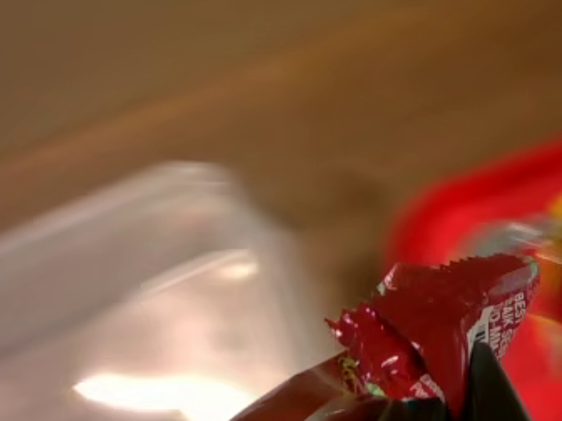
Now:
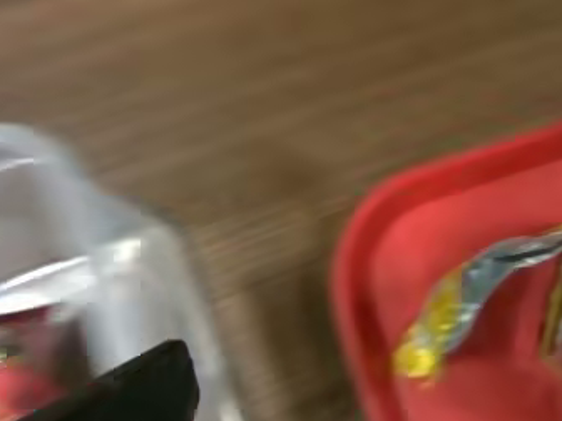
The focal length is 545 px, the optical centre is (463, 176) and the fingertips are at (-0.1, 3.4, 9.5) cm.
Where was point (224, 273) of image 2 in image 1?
[318, 262]
